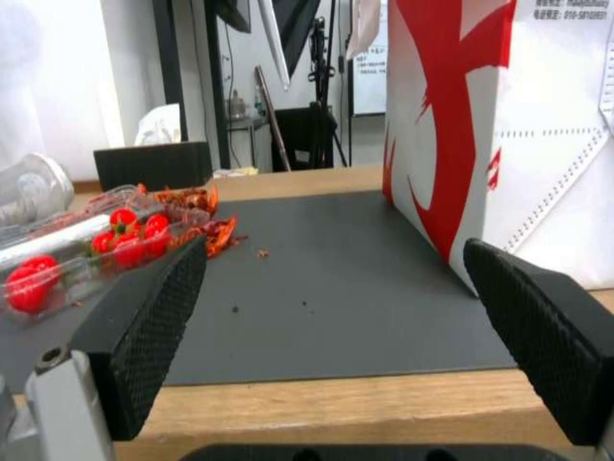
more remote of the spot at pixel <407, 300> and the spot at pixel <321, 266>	The spot at pixel <321, 266>.
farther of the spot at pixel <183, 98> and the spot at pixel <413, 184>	The spot at pixel <183, 98>.
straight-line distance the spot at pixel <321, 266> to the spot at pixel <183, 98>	31.7 inches.
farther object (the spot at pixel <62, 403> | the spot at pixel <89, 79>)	The spot at pixel <89, 79>.
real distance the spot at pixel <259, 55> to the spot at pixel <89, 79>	85.6 inches.
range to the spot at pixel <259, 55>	106.2 inches.
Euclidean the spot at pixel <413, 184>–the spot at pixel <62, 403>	13.6 inches.
